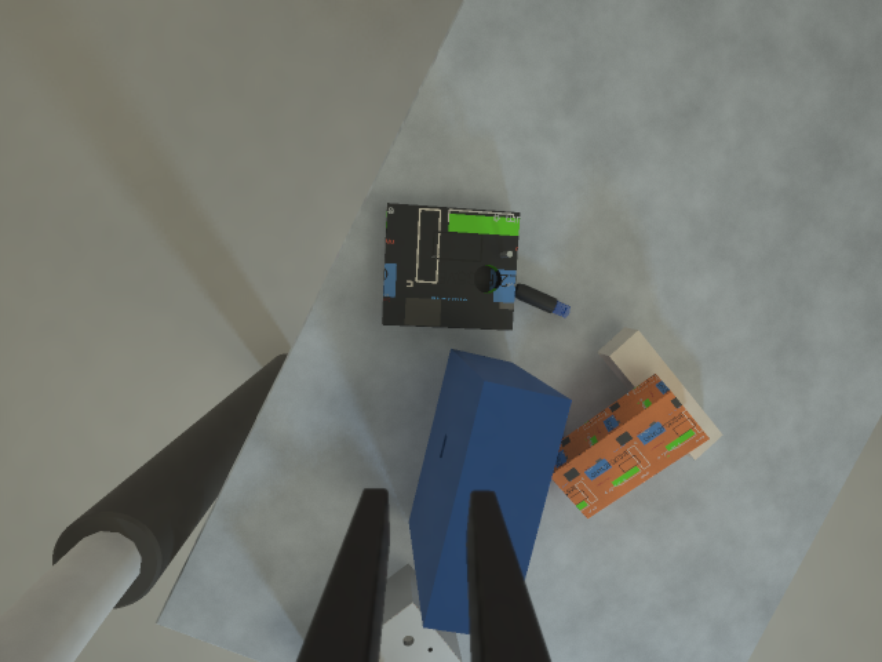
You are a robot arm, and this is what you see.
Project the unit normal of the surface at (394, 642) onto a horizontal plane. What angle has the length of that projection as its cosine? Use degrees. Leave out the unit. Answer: 89
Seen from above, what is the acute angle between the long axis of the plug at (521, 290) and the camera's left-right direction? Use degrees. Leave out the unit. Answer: 23
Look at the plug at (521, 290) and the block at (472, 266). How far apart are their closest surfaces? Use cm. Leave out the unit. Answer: 0.4
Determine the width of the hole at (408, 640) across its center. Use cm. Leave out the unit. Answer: 1.0
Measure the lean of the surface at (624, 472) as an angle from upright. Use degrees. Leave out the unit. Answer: 75
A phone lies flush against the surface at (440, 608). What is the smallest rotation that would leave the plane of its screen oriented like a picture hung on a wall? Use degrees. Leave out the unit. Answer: 90
